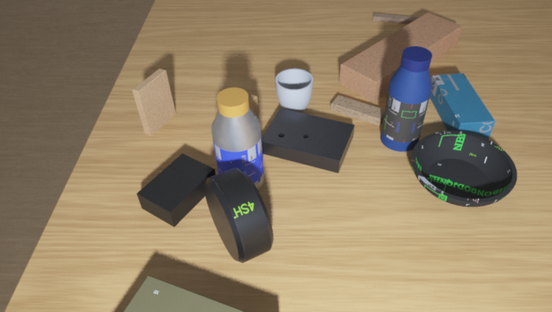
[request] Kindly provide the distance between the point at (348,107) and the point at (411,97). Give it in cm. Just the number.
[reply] 11.3
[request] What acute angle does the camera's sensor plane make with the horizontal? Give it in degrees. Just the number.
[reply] 46
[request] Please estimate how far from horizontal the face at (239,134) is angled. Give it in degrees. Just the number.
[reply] 64
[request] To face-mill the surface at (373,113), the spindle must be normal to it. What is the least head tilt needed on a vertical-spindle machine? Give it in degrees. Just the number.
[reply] 1
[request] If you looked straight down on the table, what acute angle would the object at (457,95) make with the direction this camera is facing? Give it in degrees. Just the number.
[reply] 4
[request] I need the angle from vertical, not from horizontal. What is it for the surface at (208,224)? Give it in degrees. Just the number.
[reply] 90
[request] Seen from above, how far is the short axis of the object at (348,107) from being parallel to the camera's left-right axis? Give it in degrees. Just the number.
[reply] 58
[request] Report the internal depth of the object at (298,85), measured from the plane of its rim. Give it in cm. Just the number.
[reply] 4.1
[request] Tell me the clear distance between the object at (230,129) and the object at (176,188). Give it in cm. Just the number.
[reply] 0.3
